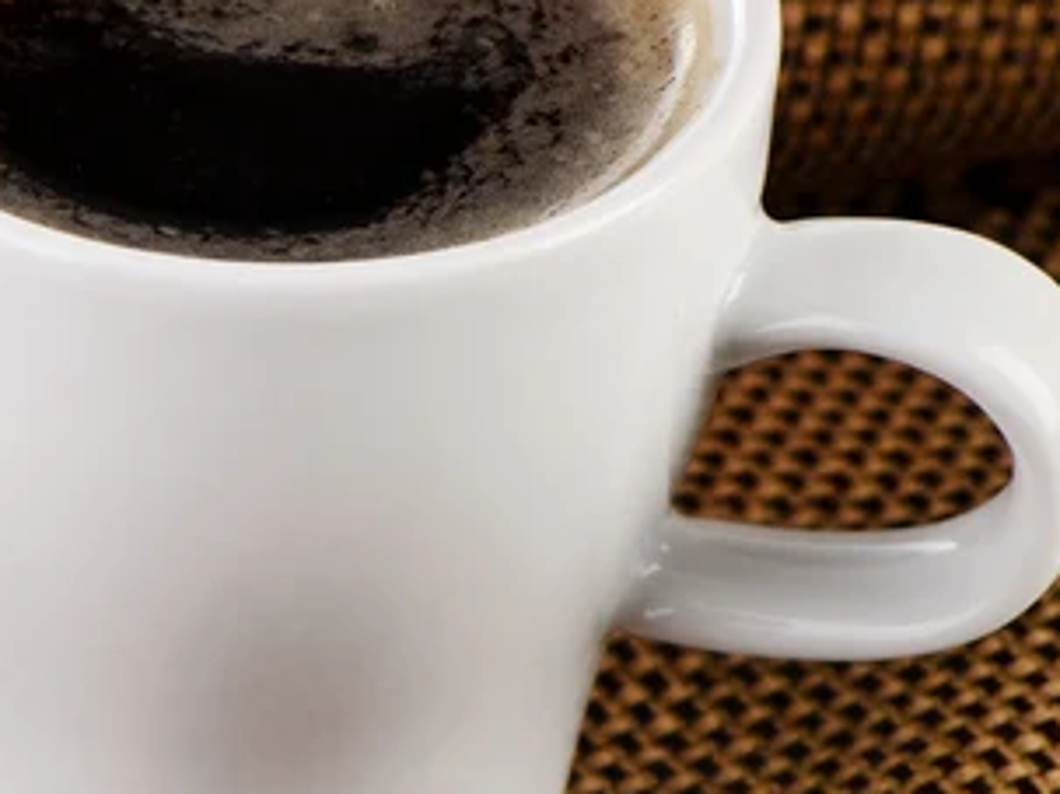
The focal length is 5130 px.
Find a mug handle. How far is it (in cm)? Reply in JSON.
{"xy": [914, 564], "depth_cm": 44.1}
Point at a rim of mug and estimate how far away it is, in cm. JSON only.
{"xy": [683, 145], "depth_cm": 40.2}
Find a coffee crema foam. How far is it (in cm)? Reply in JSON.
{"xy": [267, 40], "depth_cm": 42.4}
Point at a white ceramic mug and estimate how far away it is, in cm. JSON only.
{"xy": [323, 442], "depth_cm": 39.6}
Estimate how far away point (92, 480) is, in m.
0.400
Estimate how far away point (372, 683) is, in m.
0.420
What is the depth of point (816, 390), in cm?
51.2
